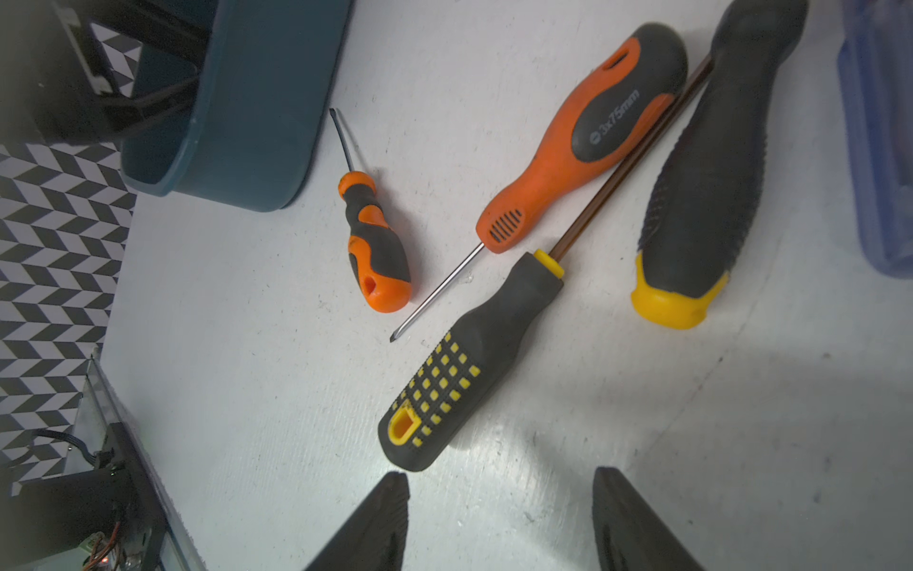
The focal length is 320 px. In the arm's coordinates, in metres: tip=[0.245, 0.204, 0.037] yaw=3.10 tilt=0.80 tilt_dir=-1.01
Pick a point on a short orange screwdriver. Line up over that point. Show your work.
Short orange screwdriver: at (616, 103)
Going straight down, the gripper lands at: (530, 455)
Error right in the picture ≈ 0.039 m
Error up in the picture ≈ 0.105 m
Picture right, in the arm's axes = (cos(yaw), sin(yaw)) = (cos(3.10), sin(3.10)) = (-0.999, 0.042)
Picture up, in the arm's axes = (-sin(yaw), cos(yaw)) = (-0.042, -0.999)
Move = error right × picture right + error up × picture up = 0.039 × (-0.999, 0.042) + 0.105 × (-0.042, -0.999) = (-0.043, -0.103) m
New position = tip + move = (0.245, 0.204) + (-0.043, -0.103) = (0.202, 0.101) m
Length of the move = √((-0.043)² + (-0.103)²) = 0.112 m
Lined up to begin with (within 0.02 m)? 0.112 ≥ 0.02, so no
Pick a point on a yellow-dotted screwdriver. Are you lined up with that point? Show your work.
Yellow-dotted screwdriver: at (471, 359)
Going straight down, the gripper lands at: (530, 455)
Error right in the picture ≈ -0.012 m
Error up in the picture ≈ 0.033 m
Picture right, in the arm's axes = (cos(yaw), sin(yaw)) = (cos(3.10), sin(3.10)) = (-0.999, 0.042)
Picture up, in the arm's axes = (-sin(yaw), cos(yaw)) = (-0.042, -0.999)
Move = error right × picture right + error up × picture up = -0.012 × (-0.999, 0.042) + 0.033 × (-0.042, -0.999) = (0.011, -0.033) m
New position = tip + move = (0.245, 0.204) + (0.011, -0.033) = (0.256, 0.171) m
Length of the move = √(0.011² + (-0.033)²) = 0.035 m
Lined up (within 0.02 m)? 0.035 ≥ 0.02, so no
